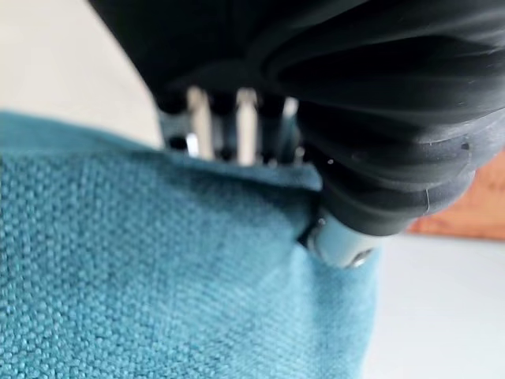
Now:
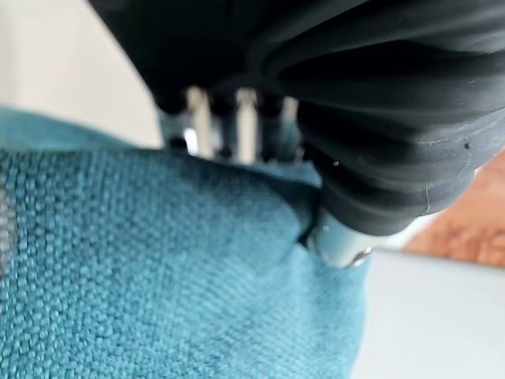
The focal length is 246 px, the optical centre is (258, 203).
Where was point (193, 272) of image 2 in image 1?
[187, 277]
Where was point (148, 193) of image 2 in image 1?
[139, 200]
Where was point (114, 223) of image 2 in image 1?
[108, 230]
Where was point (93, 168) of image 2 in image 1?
[85, 178]
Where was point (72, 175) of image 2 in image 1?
[66, 186]
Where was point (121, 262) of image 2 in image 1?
[115, 267]
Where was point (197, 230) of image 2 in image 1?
[188, 235]
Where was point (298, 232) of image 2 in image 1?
[295, 234]
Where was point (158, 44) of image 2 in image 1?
on the gripper
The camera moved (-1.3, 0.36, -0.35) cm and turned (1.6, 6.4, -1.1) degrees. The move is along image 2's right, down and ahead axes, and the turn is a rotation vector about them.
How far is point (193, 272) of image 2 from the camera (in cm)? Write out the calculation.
Same point in image 1: (187, 277)
Lens distortion: small
With the camera's turn undone = (187, 277) rotated by (-1.6, -6.4, 1.1) degrees = (154, 286)
Shift in x = 154 - 193 = -39 px
Pixels from centre = 154 - 258 = -104 px
Depth = (focal length * move right - pixels from centre * move ahead) / shift = (246 * (-1.3) - (-104) * (-0.35)) / (-39) = (-319.8 - 36.4) / (-39) = -356.2 / (-39) = 9.1 cm
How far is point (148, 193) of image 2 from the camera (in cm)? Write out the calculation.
Same point in image 1: (139, 200)
Lens distortion: small
With the camera's turn undone = (139, 200) rotated by (-1.6, -6.4, 1.1) degrees = (103, 204)
Shift in x = 103 - 148 = -45 px
Pixels from centre = 103 - 258 = -155 px
Depth = (focal length * move right - pixels from centre * move ahead) / shift = (246 * (-1.3) - (-155) * (-0.35)) / (-45) = (-319.8 - 54.25) / (-45) = -374.05 / (-45) = 8.3 cm
